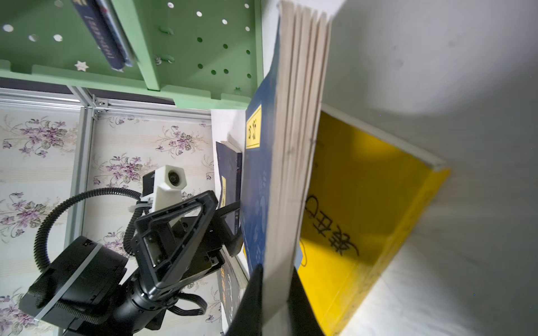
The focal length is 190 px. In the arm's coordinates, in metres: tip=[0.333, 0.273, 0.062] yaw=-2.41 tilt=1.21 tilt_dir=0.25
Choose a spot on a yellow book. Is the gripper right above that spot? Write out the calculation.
Yellow book: at (376, 180)
Going straight down, the gripper lands at: (334, 257)
Offset right in the image ≈ 0.027 m
Offset up in the image ≈ 0.045 m
Image right, in the arm's axes = (cos(yaw), sin(yaw)) = (cos(-2.41), sin(-2.41)) = (-0.744, -0.668)
Image up, in the arm's axes = (-sin(yaw), cos(yaw)) = (0.668, -0.744)
Move = offset right * image right + offset up * image up = 0.027 * (-0.744, -0.668) + 0.045 * (0.668, -0.744) = (0.010, -0.052) m
Target = tip + move = (0.333, 0.273) + (0.010, -0.052) = (0.343, 0.221) m
Length of the move = sqrt(0.010^2 + (-0.052)^2) = 0.053 m
Lined up (within 0.02 m)? 0.053 >= 0.02, so no
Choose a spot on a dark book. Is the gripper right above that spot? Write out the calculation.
Dark book: at (99, 34)
Going straight down, the gripper lands at: (334, 257)
Offset right in the image ≈ -0.053 m
Offset up in the image ≈ 0.122 m
Image right, in the arm's axes = (cos(yaw), sin(yaw)) = (cos(-2.41), sin(-2.41)) = (-0.744, -0.668)
Image up, in the arm's axes = (-sin(yaw), cos(yaw)) = (0.668, -0.744)
Move = offset right * image right + offset up * image up = -0.053 * (-0.744, -0.668) + 0.122 * (0.668, -0.744) = (0.121, -0.055) m
Target = tip + move = (0.333, 0.273) + (0.121, -0.055) = (0.454, 0.218) m
Length of the move = sqrt(0.121^2 + (-0.055)^2) = 0.133 m
Lined up (within 0.02 m)? 0.133 >= 0.02, so no
